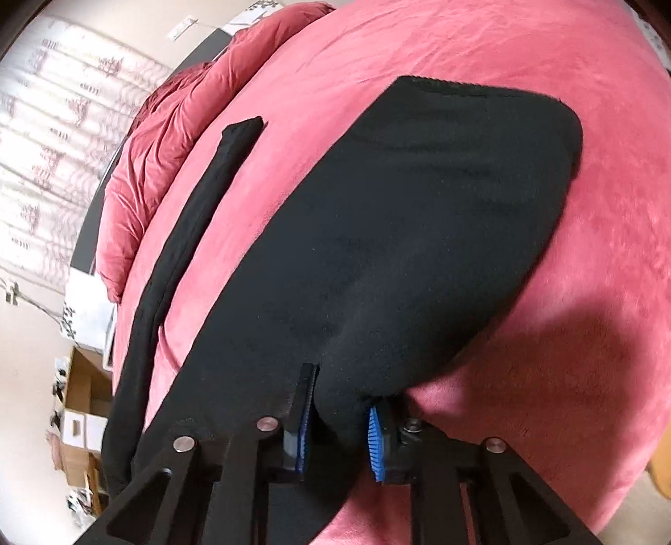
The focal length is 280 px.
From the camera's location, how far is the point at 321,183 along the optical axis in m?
0.15

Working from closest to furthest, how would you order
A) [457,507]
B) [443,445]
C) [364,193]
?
[457,507]
[443,445]
[364,193]

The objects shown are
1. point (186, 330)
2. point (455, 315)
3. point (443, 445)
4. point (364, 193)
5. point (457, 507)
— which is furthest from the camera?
point (186, 330)

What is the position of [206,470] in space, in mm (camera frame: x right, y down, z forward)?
(-38, 56, 57)

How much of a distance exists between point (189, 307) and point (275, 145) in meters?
0.19

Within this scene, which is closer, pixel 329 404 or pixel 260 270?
pixel 329 404

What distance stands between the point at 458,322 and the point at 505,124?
9.8cm

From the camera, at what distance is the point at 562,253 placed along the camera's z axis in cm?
7.3

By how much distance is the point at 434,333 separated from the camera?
8.8cm

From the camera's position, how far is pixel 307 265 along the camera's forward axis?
13.4 centimetres

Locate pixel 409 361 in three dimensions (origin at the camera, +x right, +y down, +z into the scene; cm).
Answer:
(2.6, 3.0, 8.9)

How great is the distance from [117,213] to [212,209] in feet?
2.96

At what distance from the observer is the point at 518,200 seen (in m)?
0.09

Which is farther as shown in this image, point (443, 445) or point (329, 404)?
point (329, 404)

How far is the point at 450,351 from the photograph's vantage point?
8.8 centimetres

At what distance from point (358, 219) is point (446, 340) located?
0.220 feet

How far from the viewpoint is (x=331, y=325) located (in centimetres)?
11.7

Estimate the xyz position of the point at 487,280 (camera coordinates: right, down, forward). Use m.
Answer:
(0.052, 0.002, 0.084)

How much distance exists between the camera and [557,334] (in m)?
0.07

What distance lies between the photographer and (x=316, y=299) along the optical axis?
0.13 meters

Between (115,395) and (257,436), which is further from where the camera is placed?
(115,395)

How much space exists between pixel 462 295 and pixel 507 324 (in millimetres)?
19
